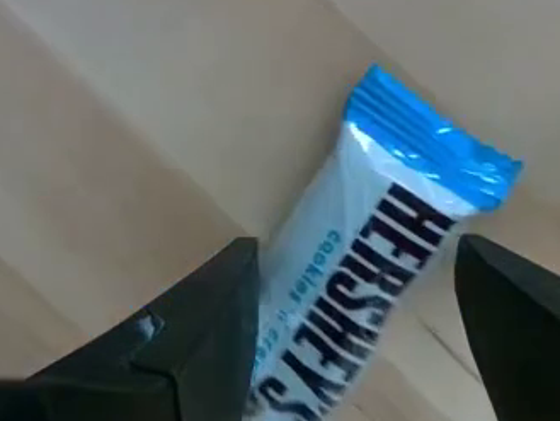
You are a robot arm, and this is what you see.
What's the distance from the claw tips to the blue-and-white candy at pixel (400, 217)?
about 1.5 centimeters

